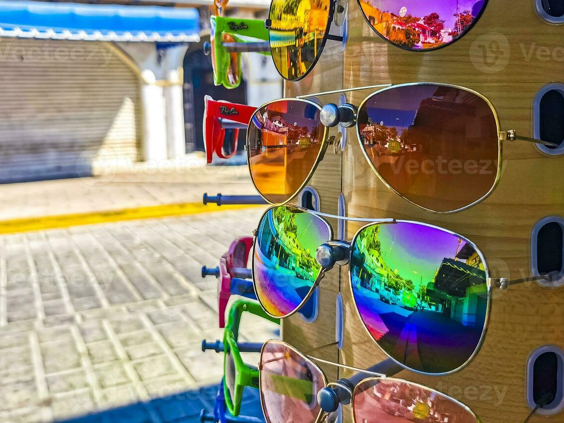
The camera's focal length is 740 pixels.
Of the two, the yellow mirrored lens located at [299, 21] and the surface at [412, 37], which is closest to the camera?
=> surface at [412, 37]
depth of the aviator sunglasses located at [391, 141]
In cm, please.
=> 33.6
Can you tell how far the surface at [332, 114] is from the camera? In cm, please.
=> 34.2
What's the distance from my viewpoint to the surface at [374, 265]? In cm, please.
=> 34.7
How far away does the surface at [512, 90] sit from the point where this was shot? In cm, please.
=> 32.0
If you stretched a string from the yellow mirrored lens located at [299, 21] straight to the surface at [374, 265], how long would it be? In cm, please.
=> 13.3
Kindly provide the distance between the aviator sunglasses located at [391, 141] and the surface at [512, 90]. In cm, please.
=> 5.6
